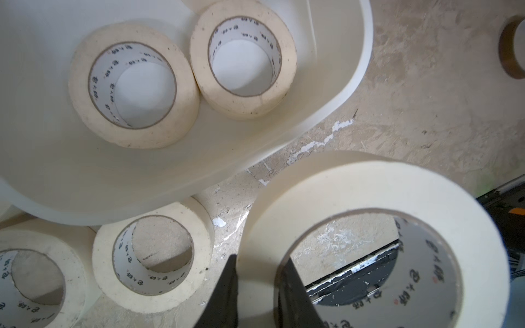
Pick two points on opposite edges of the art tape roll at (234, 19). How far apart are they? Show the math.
Real size ≈ 11.5 cm
Opposite edges: (190, 59), (296, 59)
Size in the image = 296 − 190 = 106 px
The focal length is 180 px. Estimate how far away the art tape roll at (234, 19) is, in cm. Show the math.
Distance from the camera = focal length × real size / size in the image = 180 × 11.5 / 106 = 19.5 cm
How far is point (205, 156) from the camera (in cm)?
22.0
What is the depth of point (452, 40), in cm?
29.2
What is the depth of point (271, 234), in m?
0.075
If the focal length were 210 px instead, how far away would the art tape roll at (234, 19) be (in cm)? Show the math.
Distance from the camera = focal length × real size / size in the image = 210 × 11.5 / 106 = 22.8 cm
